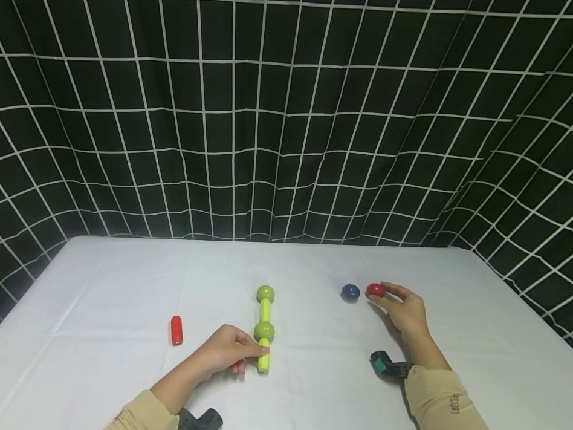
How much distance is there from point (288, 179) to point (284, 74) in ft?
0.718

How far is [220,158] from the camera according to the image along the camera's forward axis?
1.840ft

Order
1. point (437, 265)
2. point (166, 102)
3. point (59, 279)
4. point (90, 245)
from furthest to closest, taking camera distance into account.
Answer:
point (437, 265) → point (90, 245) → point (59, 279) → point (166, 102)

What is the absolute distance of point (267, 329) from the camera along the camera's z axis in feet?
1.588

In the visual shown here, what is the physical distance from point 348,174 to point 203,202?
1.076ft

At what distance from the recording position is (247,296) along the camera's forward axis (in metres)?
0.558

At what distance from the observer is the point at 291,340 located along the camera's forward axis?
1.645ft

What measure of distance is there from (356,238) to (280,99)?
0.434 m

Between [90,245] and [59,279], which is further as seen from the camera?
[90,245]

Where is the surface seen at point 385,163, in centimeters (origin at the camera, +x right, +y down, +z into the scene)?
(20.1, -11.7, 62.5)

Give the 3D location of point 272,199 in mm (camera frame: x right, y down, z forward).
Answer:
(-32, -39, 646)

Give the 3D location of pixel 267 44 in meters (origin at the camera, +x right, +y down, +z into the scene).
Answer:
(-0.029, -0.294, 0.449)

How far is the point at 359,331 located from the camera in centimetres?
53.7

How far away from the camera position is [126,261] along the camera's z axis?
1.899ft

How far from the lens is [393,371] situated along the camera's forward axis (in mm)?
459

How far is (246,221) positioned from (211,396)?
0.390m

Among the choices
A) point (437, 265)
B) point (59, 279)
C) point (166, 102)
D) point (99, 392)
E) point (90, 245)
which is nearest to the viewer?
point (99, 392)

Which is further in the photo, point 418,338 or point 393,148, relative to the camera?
point 393,148

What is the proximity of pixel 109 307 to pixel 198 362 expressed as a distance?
23.0 centimetres

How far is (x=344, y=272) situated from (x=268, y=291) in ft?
0.661

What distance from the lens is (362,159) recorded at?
61.5 centimetres

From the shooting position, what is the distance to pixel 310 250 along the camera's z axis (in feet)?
2.343
